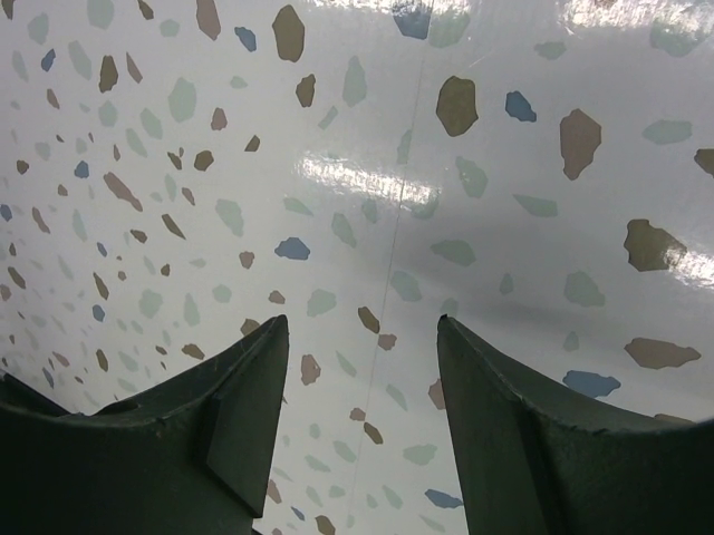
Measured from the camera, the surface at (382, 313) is 195 mm away.
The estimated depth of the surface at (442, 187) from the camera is 161 mm.
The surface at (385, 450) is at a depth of 226 mm.
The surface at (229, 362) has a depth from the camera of 99 mm.
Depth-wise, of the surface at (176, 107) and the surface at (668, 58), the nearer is the surface at (668, 58).
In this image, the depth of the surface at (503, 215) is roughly 155 mm.
